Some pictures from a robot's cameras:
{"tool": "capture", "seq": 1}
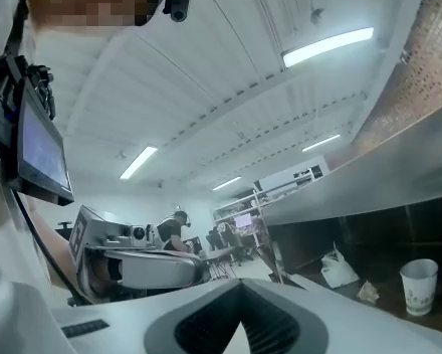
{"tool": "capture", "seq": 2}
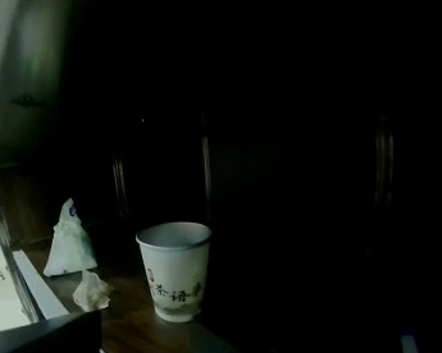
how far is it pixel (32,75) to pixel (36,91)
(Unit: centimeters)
About 3 centimetres.
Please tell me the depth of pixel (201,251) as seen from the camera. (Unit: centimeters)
About 15 centimetres.
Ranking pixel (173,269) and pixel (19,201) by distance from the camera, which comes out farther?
Pixel (19,201).
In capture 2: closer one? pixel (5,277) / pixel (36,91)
Pixel (36,91).
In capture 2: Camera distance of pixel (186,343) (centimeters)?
About 12 centimetres.
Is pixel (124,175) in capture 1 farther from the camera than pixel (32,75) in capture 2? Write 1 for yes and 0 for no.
1
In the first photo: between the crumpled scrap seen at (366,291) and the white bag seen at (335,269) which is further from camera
The white bag.
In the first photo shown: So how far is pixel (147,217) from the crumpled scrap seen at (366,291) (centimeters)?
About 376 centimetres.
